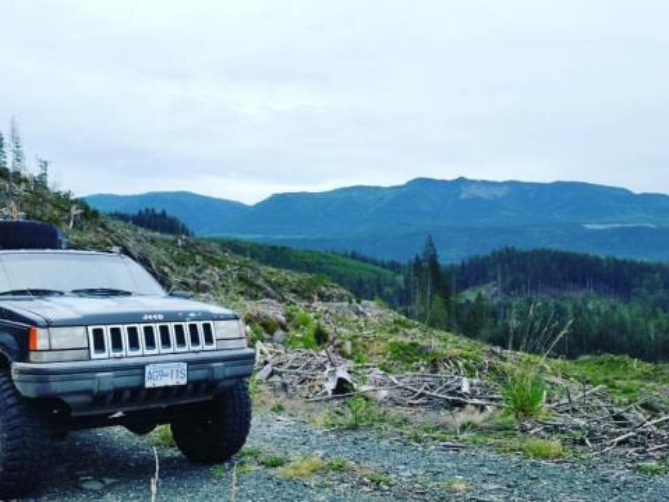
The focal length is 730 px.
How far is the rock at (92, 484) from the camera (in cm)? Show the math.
Opposite edges: (79, 485), (104, 485)
True size ≈ 22.7 cm
Apparent size = 104 - 79 = 25 px
Distance = focal length · true size / apparent size = 730 · 22.7 / 25 = 662.8 cm
